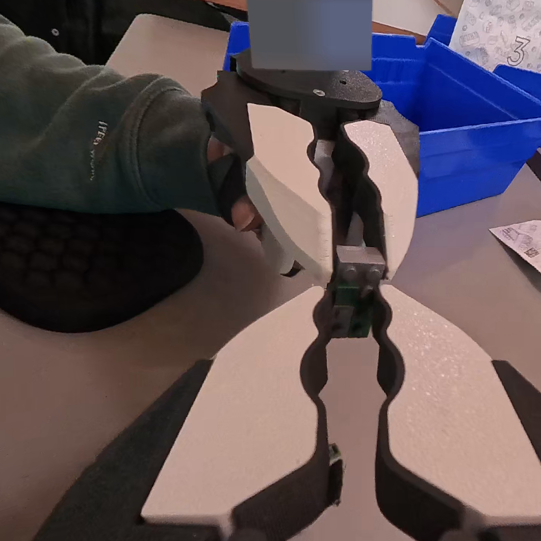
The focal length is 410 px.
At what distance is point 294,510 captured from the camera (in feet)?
0.219

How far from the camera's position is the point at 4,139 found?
29.8 cm

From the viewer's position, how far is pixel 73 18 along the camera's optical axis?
3.888 ft

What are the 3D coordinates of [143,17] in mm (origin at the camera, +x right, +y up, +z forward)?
(-165, 359, 700)

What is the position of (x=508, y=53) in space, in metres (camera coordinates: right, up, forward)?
(0.392, 0.346, 0.639)

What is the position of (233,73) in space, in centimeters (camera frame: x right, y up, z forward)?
(-1.2, 8.9, 21.1)

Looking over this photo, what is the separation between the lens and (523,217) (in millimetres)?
442

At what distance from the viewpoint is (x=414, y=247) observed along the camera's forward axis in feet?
1.222

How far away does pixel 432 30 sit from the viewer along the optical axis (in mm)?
678

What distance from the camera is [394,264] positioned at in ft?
0.456

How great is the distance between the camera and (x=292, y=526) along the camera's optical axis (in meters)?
0.070

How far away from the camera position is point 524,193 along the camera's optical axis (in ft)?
1.603
